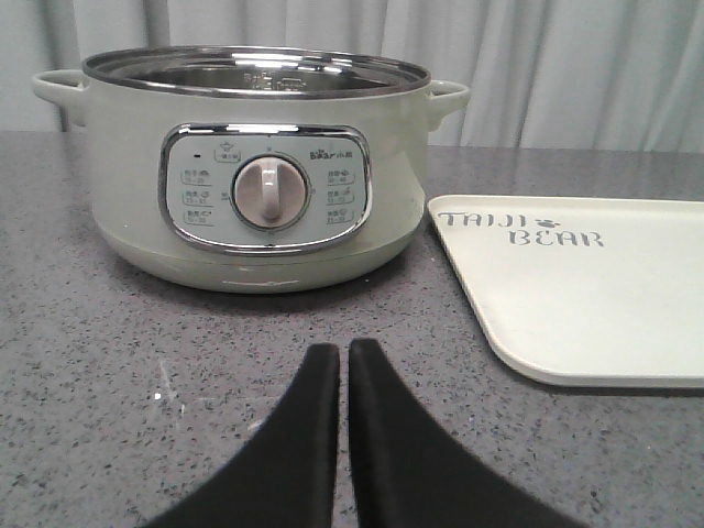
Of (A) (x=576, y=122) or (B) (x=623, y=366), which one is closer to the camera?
(B) (x=623, y=366)

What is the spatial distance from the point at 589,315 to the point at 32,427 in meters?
0.317

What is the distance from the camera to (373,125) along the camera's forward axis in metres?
0.317

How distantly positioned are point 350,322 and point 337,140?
0.113m

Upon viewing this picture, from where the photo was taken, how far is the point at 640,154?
766 mm

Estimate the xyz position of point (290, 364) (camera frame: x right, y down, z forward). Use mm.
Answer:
(-27, 68, 298)

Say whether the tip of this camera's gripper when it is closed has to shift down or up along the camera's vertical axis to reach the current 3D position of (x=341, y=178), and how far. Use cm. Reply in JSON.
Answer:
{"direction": "up", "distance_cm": 6.6}

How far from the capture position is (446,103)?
1.282ft

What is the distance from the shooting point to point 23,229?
0.445 m

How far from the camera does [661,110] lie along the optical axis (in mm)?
761

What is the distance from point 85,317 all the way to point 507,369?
0.250 meters

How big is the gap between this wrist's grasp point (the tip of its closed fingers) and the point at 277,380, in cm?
17.4

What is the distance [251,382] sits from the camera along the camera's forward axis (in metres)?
0.283

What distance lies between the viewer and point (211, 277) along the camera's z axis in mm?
328

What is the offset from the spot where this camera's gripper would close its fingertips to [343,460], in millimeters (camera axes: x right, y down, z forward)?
(1, 67, 121)

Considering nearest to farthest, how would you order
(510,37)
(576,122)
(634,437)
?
(634,437)
(510,37)
(576,122)

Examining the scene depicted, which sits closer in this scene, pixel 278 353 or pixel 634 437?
pixel 634 437

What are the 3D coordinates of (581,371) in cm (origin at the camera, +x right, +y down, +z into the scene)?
(12.5, 6.8, 28.4)

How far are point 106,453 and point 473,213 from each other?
1.214ft

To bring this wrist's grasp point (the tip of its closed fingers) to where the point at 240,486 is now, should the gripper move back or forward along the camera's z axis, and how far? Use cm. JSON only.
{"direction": "back", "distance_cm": 5.4}

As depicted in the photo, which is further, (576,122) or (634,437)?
(576,122)

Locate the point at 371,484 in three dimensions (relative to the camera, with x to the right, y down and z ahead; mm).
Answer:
(5, 35, 79)

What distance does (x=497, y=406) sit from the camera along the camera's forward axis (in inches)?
10.84

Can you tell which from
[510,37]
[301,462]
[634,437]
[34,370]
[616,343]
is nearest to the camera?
[301,462]

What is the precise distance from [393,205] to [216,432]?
175 mm

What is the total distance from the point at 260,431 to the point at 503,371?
24.5 cm

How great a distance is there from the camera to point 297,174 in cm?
29.6
